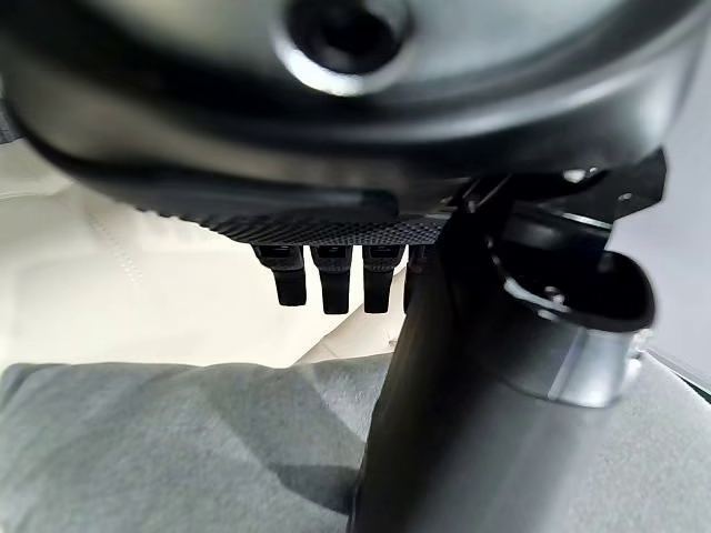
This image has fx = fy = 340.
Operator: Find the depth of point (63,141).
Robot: 5.1 centimeters
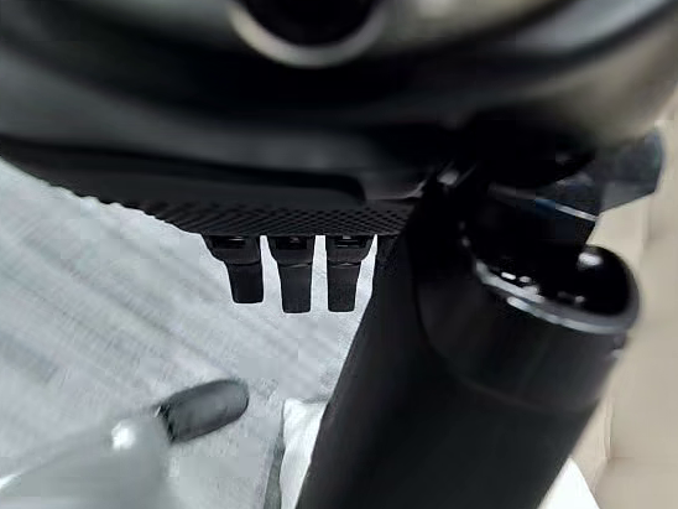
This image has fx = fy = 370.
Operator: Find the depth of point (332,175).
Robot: 6.5 centimeters
